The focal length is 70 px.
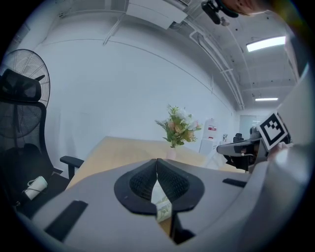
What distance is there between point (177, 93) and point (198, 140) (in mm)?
1115

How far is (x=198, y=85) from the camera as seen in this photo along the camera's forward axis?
4.729 ft

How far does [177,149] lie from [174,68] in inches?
53.00

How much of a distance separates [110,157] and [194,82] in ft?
6.032

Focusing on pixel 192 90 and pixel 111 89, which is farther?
pixel 192 90

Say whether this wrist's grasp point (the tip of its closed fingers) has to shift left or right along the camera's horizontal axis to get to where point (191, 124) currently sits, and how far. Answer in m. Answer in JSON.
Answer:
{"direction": "right", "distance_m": 0.154}

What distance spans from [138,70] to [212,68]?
254.7 centimetres

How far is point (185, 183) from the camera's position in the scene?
57 millimetres

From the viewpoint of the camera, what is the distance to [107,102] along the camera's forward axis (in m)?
0.777

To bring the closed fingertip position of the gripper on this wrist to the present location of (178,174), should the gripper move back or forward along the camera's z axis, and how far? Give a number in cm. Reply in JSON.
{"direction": "back", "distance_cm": 4.4}

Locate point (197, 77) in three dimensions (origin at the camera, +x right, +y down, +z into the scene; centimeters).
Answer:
(93.6, -109.0, 142.9)

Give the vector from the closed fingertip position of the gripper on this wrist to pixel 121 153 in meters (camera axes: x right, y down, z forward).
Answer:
(-0.256, 0.152, 0.370)

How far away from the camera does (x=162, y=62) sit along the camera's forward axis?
104.4 centimetres

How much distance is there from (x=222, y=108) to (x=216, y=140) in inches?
60.47

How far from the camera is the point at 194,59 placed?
1410 millimetres

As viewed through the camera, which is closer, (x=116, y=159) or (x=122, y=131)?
(x=116, y=159)

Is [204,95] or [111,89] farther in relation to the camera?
[204,95]

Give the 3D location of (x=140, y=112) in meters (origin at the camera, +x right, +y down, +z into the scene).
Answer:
(-0.212, -0.163, 0.948)

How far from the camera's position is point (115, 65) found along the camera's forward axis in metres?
0.755

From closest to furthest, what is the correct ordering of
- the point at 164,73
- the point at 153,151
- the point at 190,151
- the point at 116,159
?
the point at 116,159
the point at 153,151
the point at 190,151
the point at 164,73

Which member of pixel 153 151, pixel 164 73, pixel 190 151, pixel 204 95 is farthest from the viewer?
pixel 204 95

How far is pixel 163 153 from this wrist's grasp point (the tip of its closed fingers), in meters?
0.548

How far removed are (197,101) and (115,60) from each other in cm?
163.4

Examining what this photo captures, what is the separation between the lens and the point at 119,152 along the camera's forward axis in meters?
0.487

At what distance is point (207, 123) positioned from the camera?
1.551 metres

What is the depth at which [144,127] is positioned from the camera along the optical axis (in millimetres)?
986

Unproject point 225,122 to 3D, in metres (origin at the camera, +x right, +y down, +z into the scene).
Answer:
(2.780, -0.085, 2.335)
